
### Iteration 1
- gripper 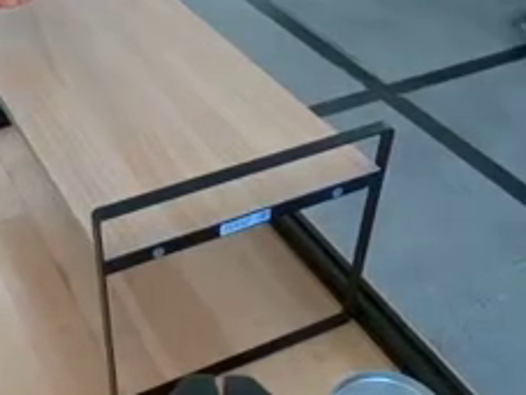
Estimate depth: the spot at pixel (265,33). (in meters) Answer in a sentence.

Measured from the camera, the spot at pixel (265,33) is 2.93 m away.

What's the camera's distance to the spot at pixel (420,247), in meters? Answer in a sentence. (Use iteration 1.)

From where the picture was taken, the spot at pixel (420,247) is about 2.00 m away.


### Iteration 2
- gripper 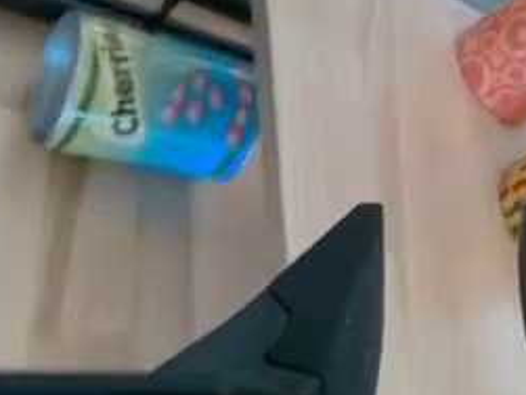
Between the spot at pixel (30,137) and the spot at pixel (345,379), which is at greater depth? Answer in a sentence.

Looking at the spot at pixel (30,137) and the spot at pixel (345,379), the one further back is the spot at pixel (30,137).

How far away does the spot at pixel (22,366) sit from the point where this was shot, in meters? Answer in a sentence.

The image puts the spot at pixel (22,366) at a depth of 0.32 m.


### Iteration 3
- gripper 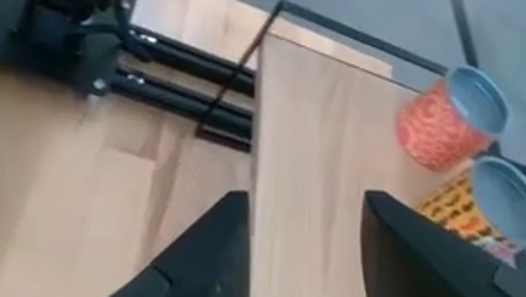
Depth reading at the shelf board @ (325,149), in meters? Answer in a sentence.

In this image, the depth of the shelf board @ (325,149) is roughly 0.40 m.


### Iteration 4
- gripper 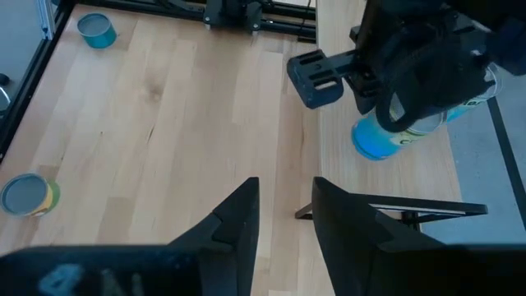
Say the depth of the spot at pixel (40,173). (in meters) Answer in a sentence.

The spot at pixel (40,173) has a depth from the camera of 0.45 m.

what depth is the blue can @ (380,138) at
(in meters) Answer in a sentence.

Seen from the camera, the blue can @ (380,138) lies at a depth of 0.32 m.

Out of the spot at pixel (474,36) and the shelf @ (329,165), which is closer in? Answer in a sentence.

Comparing the spot at pixel (474,36) and the shelf @ (329,165), the smaller distance from the camera belongs to the spot at pixel (474,36).


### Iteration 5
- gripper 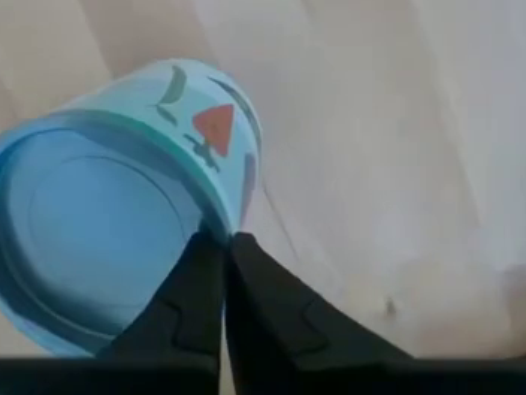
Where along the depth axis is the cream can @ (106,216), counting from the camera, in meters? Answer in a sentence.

The cream can @ (106,216) appears at a camera distance of 0.12 m.


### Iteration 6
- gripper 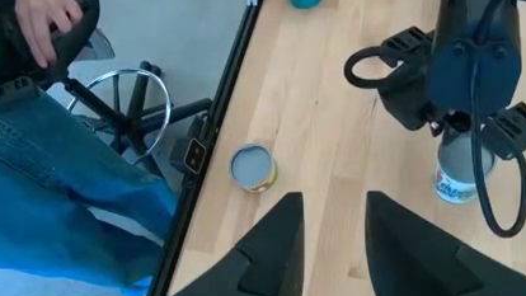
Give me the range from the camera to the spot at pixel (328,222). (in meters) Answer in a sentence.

The distance between the lens and the spot at pixel (328,222) is 0.55 m.

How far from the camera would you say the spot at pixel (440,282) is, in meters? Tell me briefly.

The depth of the spot at pixel (440,282) is 0.06 m.

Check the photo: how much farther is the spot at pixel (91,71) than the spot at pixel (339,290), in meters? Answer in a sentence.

From the viewpoint, the spot at pixel (91,71) is farther than the spot at pixel (339,290) by approximately 1.33 m.

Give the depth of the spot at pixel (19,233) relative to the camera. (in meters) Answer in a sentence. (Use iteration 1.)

The distance between the lens and the spot at pixel (19,233) is 0.65 m.

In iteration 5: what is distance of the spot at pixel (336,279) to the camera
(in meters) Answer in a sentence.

From the lens, the spot at pixel (336,279) is about 0.26 m away.

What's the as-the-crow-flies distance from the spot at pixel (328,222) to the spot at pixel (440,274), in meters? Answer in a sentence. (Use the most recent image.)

The vector from the spot at pixel (328,222) to the spot at pixel (440,274) has a length of 0.49 m.

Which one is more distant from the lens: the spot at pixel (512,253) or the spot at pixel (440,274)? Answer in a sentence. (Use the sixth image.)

Comparing the spot at pixel (512,253) with the spot at pixel (440,274), the object at greater depth is the spot at pixel (512,253).

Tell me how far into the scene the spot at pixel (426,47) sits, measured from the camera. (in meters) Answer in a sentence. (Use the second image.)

The range from the camera to the spot at pixel (426,47) is 0.33 m.

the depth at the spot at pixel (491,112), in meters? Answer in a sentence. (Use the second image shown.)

The distance from the camera to the spot at pixel (491,112) is 0.34 m.

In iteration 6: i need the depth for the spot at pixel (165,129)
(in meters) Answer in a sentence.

From where the picture was taken, the spot at pixel (165,129) is about 1.66 m away.

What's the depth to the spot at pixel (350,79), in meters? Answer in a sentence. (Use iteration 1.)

Measured from the camera, the spot at pixel (350,79) is 2.67 m away.

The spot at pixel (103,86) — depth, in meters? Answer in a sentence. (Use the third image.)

The z-distance from the camera to the spot at pixel (103,86) is 0.49 m.

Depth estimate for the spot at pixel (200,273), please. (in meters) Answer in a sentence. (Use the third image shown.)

Seen from the camera, the spot at pixel (200,273) lies at a depth of 0.07 m.

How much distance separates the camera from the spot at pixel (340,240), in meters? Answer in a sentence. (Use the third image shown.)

The spot at pixel (340,240) is at a depth of 0.37 m.

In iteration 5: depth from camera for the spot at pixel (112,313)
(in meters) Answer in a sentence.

Relative to the camera, the spot at pixel (112,313) sits at a depth of 0.13 m.

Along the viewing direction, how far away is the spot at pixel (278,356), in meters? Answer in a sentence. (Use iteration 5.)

In camera coordinates, the spot at pixel (278,356) has a depth of 0.07 m.

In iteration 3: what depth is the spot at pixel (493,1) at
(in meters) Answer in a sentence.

The camera is separated from the spot at pixel (493,1) by 3.13 m.

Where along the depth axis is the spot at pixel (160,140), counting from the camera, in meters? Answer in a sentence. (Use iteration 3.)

The spot at pixel (160,140) appears at a camera distance of 0.52 m.

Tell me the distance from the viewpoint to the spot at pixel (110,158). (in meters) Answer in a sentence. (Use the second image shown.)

The camera sees the spot at pixel (110,158) at a depth of 0.35 m.

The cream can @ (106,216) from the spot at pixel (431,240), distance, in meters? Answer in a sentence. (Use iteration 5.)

Between the cream can @ (106,216) and the spot at pixel (431,240), the distance is 0.19 m.

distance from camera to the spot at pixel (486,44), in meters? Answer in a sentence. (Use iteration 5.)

Judging by eye, the spot at pixel (486,44) is 0.24 m from the camera.

